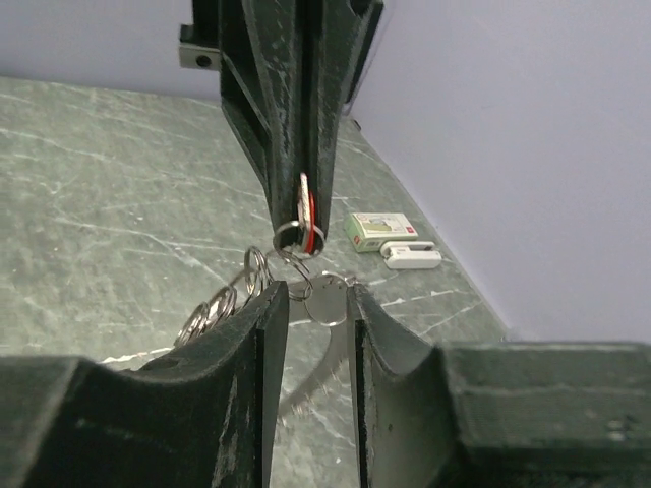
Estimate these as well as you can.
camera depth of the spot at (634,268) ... 0.508 meters
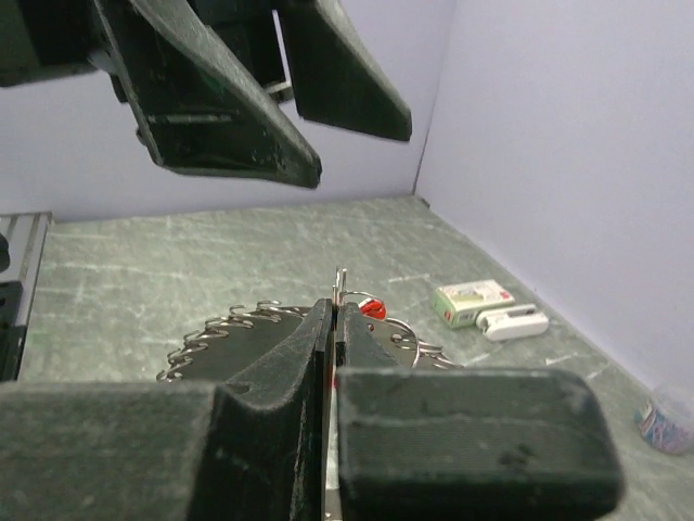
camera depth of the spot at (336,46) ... 0.186 meters
